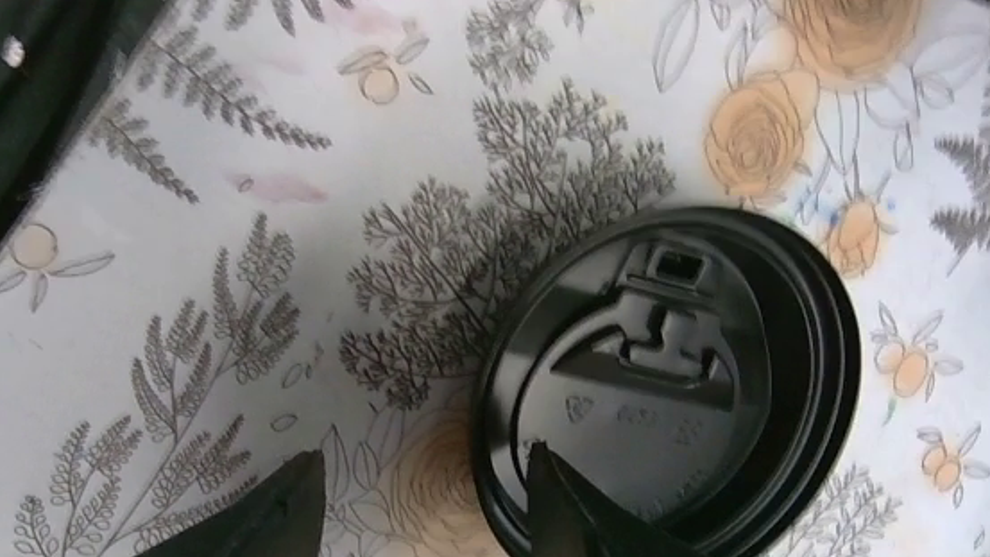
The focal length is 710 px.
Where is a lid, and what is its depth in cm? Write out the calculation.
Position in the image: (677, 353)
Edges: (477, 391), (856, 381)
Apparent span = √((856 − 477)² + (391 − 381)²) = 379 px
Physical span ≈ 8.8 cm
Depth = focal length × physical span ÷ apparent span = 710 × 8.8 ÷ 379 = 16.5 cm
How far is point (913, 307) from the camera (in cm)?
18.7
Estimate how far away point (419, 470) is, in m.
0.160
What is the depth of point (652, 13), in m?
0.152
